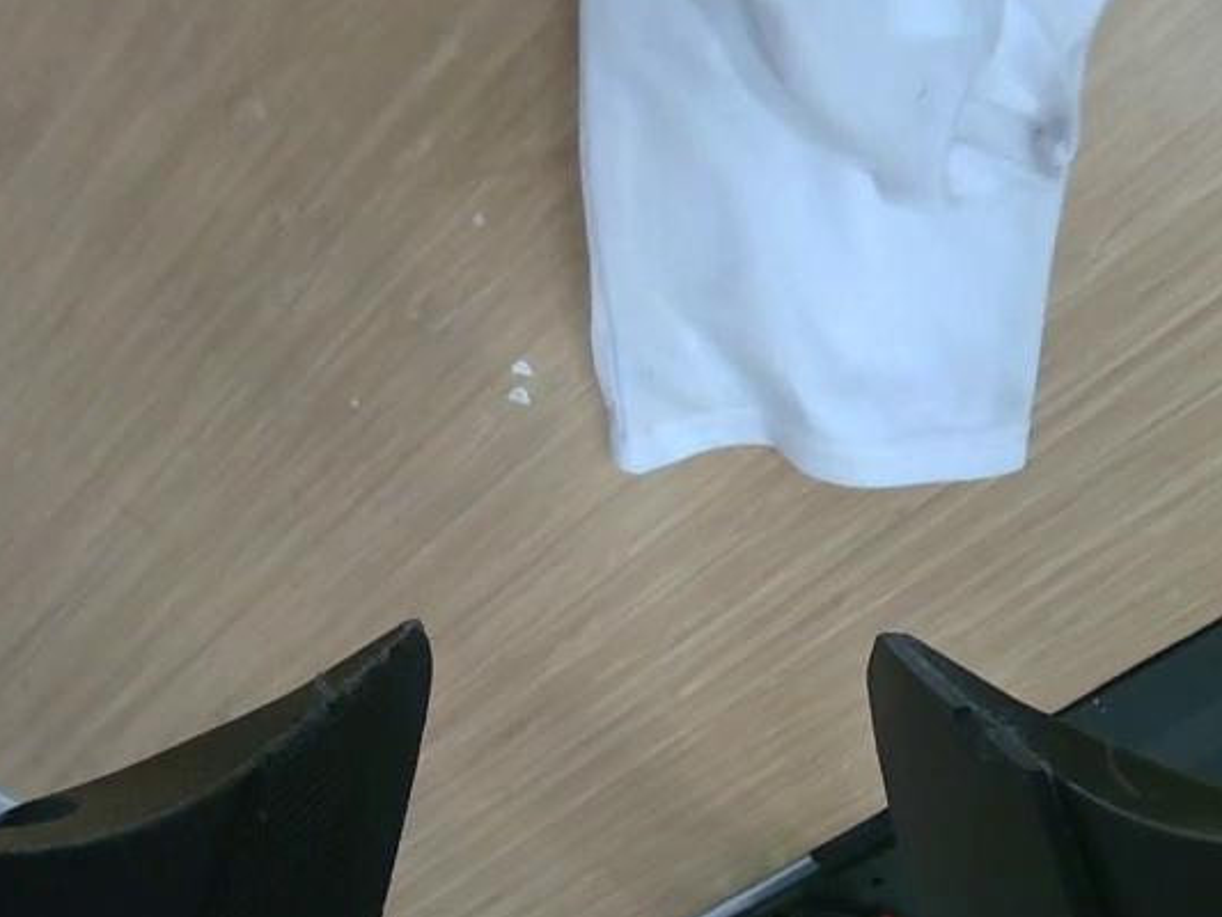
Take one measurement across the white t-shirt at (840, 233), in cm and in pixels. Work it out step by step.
True size ≈ 14.7 cm
Edge pixels: (590, 233), (1055, 233)
Size in pixels = 1055 - 590 = 465 px
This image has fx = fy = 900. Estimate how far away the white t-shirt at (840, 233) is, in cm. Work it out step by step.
Depth = focal length · true size / size in pixels = 900 · 14.7 / 465 = 28.5 cm
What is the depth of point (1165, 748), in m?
0.405
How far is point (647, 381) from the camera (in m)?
0.307
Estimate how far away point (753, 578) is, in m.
0.360
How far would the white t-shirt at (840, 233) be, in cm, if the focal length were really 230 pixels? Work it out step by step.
Depth = focal length · true size / size in pixels = 230 · 14.7 / 465 = 7.3 cm
